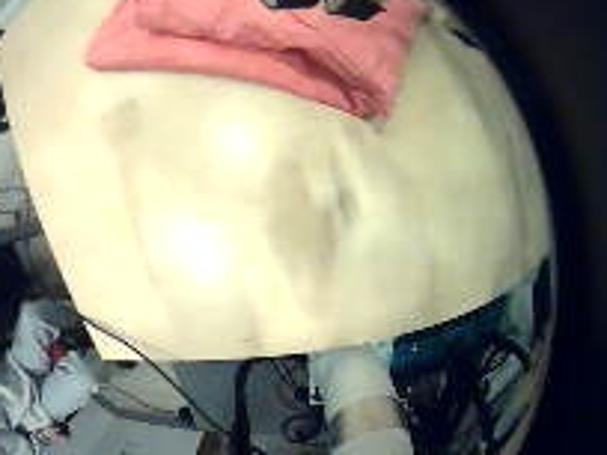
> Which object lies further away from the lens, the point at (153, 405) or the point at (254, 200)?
The point at (153, 405).
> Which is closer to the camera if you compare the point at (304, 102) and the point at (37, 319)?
The point at (304, 102).
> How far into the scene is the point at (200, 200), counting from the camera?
Roughly 236mm.
